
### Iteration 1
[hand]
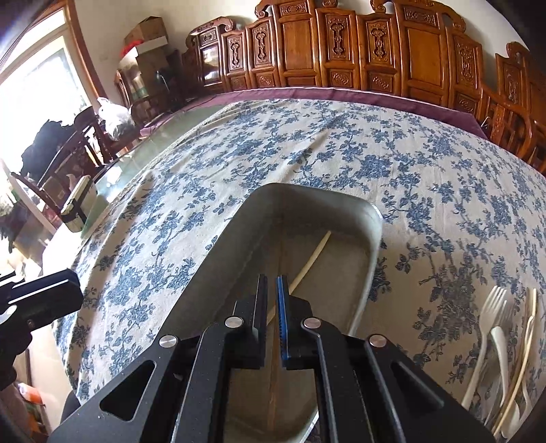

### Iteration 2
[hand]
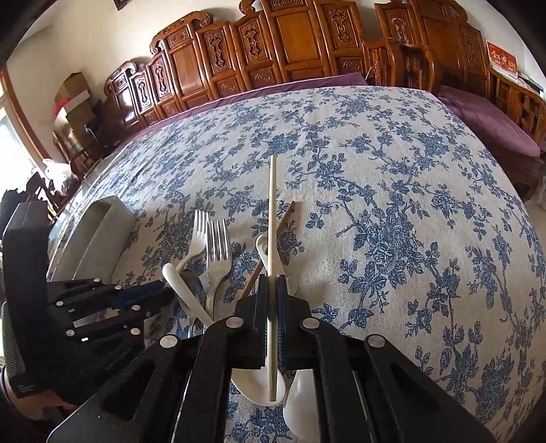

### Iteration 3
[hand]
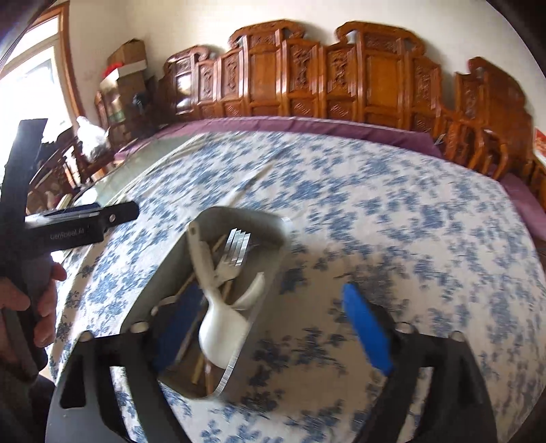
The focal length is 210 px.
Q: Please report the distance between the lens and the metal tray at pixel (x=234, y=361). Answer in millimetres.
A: 129
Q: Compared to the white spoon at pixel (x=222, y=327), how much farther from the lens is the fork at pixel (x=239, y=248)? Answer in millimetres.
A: 63
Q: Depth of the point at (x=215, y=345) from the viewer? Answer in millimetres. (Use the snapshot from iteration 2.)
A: 67
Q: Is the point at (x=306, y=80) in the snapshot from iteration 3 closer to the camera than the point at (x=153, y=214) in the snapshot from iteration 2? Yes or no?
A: No.
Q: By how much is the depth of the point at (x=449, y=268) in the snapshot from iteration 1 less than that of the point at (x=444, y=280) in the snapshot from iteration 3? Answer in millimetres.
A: 45
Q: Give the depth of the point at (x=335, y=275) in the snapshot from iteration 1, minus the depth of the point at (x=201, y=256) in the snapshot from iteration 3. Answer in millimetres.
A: -51
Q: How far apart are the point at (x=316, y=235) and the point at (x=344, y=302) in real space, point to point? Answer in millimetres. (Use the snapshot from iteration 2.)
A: 67
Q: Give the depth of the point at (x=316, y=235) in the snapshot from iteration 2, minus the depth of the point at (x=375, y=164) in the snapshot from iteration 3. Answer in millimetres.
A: -227
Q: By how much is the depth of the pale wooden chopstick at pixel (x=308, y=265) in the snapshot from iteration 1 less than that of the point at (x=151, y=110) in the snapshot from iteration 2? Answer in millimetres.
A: 1017
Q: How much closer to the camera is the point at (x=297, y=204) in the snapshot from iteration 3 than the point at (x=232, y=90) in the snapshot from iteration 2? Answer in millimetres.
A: 697
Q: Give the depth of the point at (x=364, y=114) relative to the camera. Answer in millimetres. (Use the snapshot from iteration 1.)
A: 388
